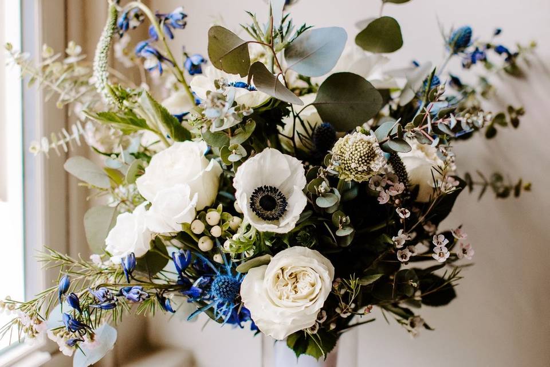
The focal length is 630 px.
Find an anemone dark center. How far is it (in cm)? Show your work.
Position in the image: (268, 203)
Edge pixels: (252, 192), (284, 213)
Span in the image = sqrt((284 - 252)^2 + (213 - 192)^2) = 38 px
Real span ≈ 3.1 cm
Depth = focal length * real span / span in the image = 630 * 3.1 / 38 = 51.4 cm
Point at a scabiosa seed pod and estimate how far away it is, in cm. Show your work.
Position in the image: (357, 157)
Edge pixels: (332, 160), (383, 153)
Span in the image = sqrt((383 - 332)^2 + (160 - 153)^2) = 51 px
Real span ≈ 3.9 cm
Depth = focal length * real span / span in the image = 630 * 3.9 / 51 = 48.2 cm
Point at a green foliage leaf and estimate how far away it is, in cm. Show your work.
Position in the image: (347, 101)
Edge pixels: (313, 101), (381, 101)
Span in the image = 381 - 313 = 68 px
Real span ≈ 5.9 cm
Depth = focal length * real span / span in the image = 630 * 5.9 / 68 = 54.7 cm
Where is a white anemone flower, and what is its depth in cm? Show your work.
Position in the image: (271, 191)
Edge pixels: (266, 148), (275, 232)
Span in the image = sqrt((275 - 266)^2 + (232 - 148)^2) = 84 px
Real span ≈ 6.8 cm
Depth = focal length * real span / span in the image = 630 * 6.8 / 84 = 51.0 cm
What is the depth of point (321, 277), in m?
0.499
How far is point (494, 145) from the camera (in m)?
0.717
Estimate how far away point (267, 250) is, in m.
0.527
